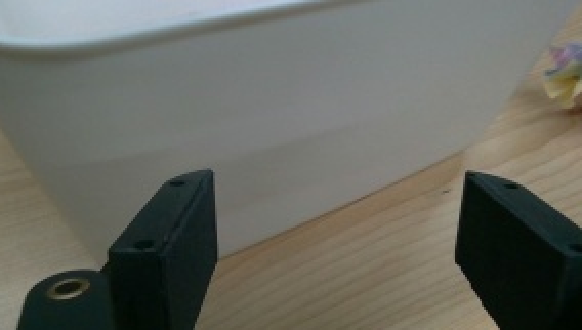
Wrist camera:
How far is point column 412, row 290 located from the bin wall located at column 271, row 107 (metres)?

~0.145 m

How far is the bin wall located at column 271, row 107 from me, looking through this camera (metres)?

~0.129 m

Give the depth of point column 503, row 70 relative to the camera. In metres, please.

~0.203 m

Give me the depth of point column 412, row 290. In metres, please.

~0.228 m

